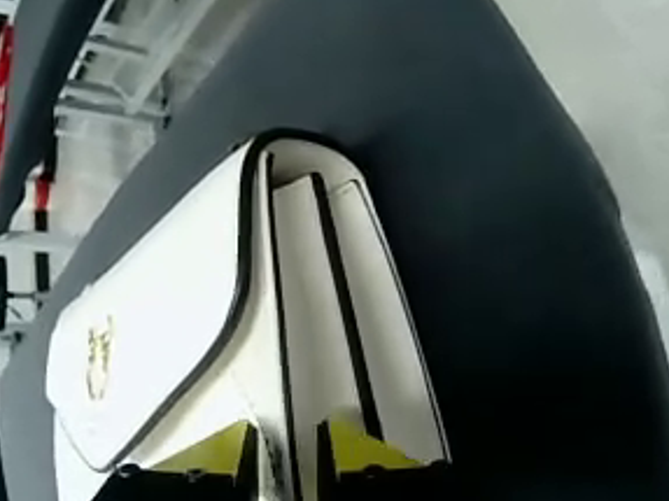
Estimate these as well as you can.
1. How much distance separates the camera from point <320, 29> (millimetres)? Just the number.
191
2. Depth to point <378, 38>, please. I need it in millimetres. Just the number.
168
3. Can you measure point <243, 341> to point <632, 168> (millimetres)? Just the number.
845
4. How far does the camera sit from point <546, 262> (millimetres)? Just the number.
122
5. What is the depth value of point <632, 168> (millimetres)? Just the number.
746
6. Distance, point <236, 245> to point <320, 29> (millimetres)? Just the number.
113
